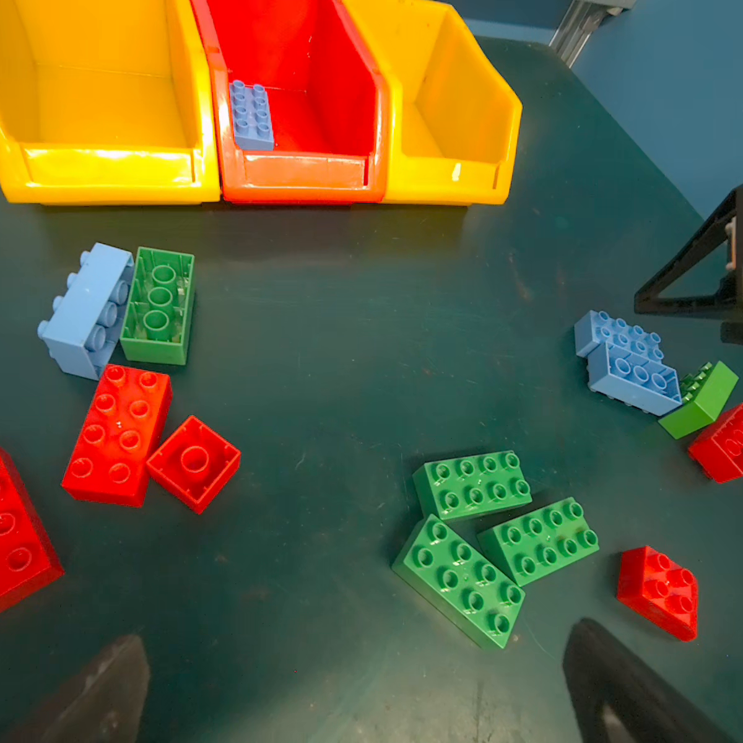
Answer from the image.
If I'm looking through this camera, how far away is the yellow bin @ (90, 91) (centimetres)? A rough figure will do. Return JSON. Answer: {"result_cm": 32}
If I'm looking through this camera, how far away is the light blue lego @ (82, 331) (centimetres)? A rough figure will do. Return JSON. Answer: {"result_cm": 21}
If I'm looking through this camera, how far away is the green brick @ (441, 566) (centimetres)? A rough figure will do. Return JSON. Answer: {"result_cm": 22}
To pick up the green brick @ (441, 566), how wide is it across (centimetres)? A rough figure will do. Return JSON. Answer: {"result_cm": 4}
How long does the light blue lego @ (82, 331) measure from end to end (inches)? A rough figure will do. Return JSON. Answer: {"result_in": 3}
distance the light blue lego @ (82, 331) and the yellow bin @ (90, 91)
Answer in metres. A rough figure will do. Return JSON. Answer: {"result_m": 0.23}
